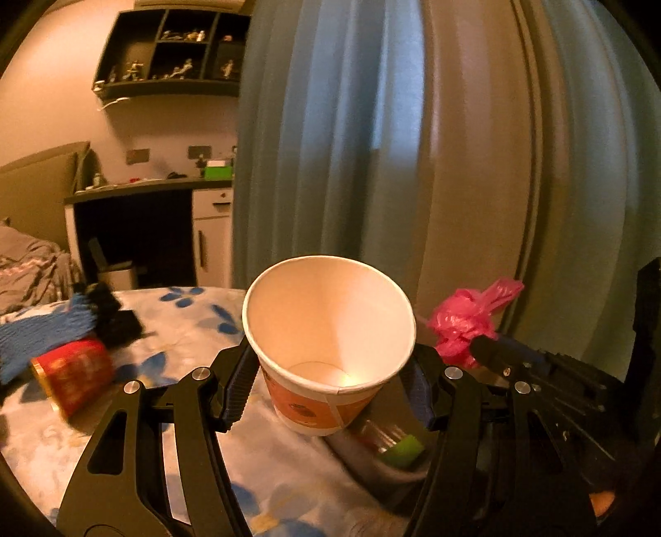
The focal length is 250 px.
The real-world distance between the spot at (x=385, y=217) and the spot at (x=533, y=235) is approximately 32.9 cm.
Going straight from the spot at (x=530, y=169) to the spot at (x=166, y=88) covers 177.5 cm.
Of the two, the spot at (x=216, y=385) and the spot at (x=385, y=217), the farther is the spot at (x=385, y=217).
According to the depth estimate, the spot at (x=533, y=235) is 27.7 cm from the camera.
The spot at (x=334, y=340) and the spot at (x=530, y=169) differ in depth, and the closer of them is the spot at (x=334, y=340).
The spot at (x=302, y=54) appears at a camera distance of 59.4 cm.
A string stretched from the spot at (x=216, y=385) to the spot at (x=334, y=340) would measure 7.1 cm.
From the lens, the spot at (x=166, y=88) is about 102.9 cm away.
